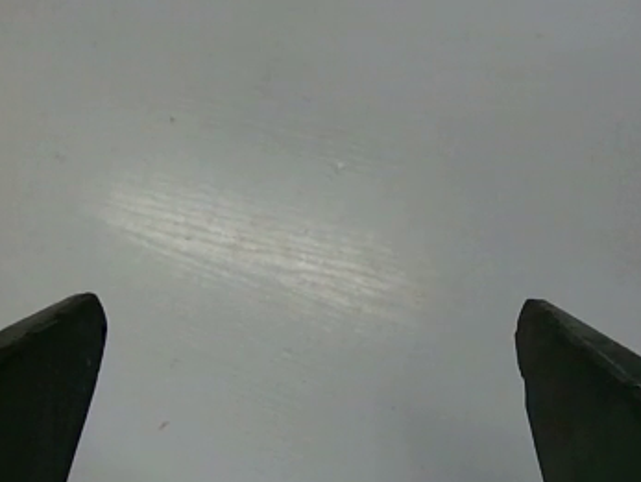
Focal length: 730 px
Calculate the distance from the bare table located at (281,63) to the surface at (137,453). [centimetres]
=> Looks like 23.7 centimetres.
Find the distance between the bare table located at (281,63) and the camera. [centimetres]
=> Somewhere near 42.3 centimetres.
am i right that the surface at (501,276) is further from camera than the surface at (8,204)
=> Nope.
